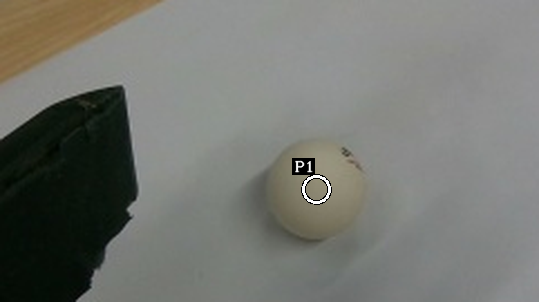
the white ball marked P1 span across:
0.039 m
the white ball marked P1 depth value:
0.179 m
